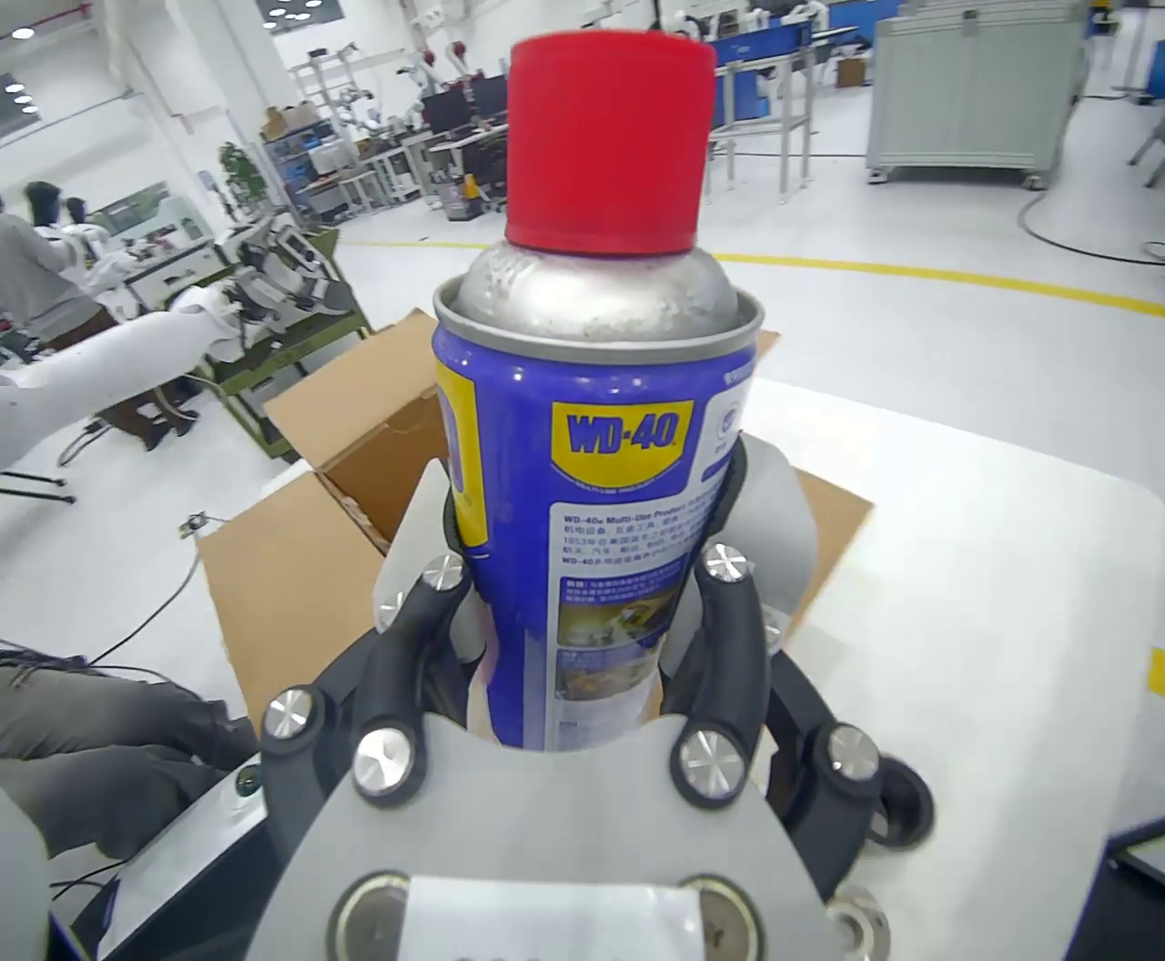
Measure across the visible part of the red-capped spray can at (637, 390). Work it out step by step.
Real size ≈ 5.5 cm
Edges: (439, 390), (748, 390)
Size in the image = 748 - 439 = 309 px
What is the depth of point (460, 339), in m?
0.072
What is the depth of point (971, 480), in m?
0.407
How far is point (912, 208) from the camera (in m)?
2.291
